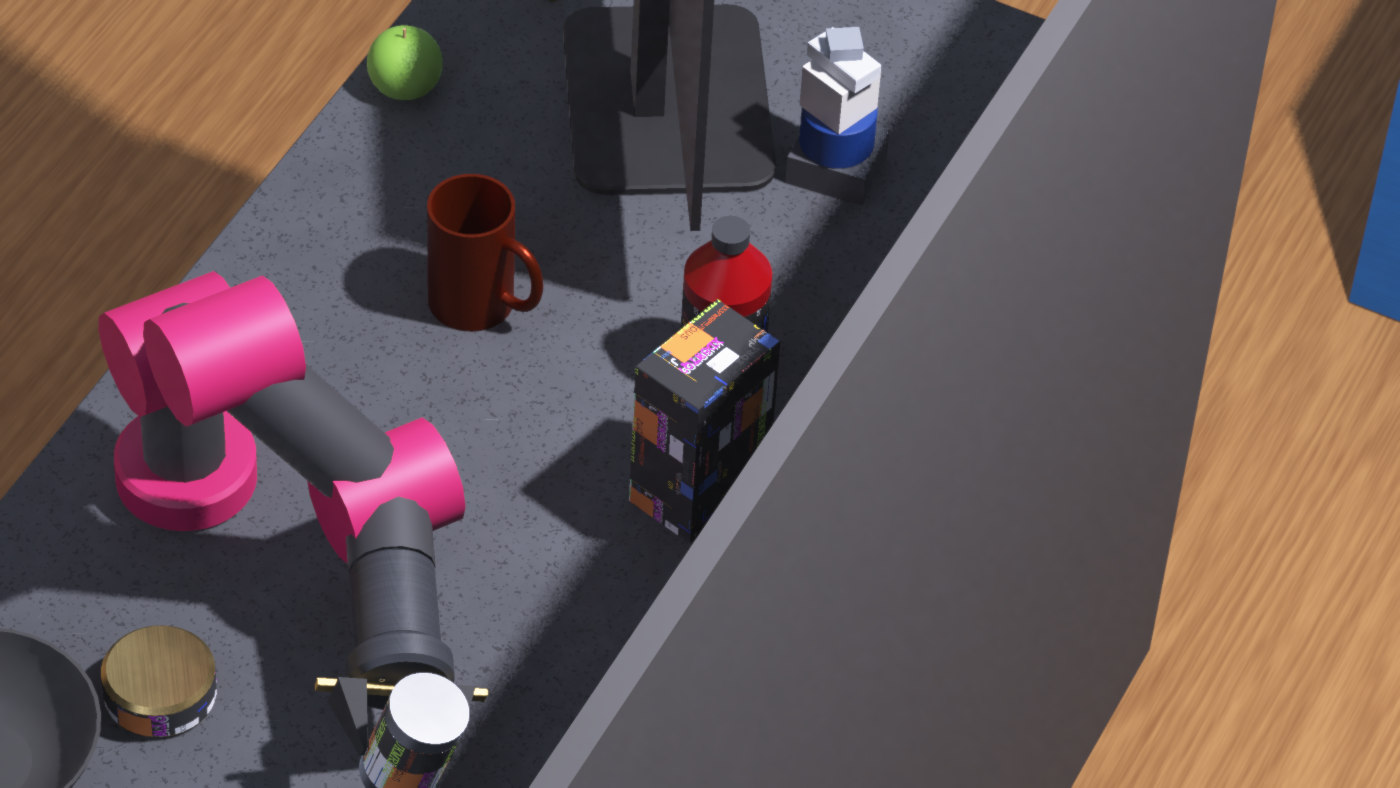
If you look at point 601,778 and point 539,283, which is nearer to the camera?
point 601,778

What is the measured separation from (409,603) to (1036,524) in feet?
2.068

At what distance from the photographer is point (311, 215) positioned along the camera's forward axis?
3.583 metres

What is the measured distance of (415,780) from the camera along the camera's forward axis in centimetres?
309.7

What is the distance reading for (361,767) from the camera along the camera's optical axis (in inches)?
123.17

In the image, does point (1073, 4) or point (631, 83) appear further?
point (631, 83)

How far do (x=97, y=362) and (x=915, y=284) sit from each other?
1812mm

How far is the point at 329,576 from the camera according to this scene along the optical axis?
3.332 meters

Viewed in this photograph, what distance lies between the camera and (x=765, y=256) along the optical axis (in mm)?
3420

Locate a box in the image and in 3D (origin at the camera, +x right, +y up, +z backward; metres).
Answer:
[700, 416], at (0.000, -0.017, -3.257)

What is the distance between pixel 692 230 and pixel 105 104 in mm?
1481

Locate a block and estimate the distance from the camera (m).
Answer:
[844, 44], 3.528 m

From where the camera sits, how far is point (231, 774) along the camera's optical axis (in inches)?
126.15

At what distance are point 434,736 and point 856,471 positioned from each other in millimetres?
377

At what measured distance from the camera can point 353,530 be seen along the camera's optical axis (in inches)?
126.05

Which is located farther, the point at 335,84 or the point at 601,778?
the point at 335,84

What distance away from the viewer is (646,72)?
3622 millimetres

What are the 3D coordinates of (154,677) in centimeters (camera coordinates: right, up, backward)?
(-40.6, -21.1, -321.7)

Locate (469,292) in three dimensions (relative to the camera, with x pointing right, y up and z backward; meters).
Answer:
(-0.185, 0.082, -3.470)
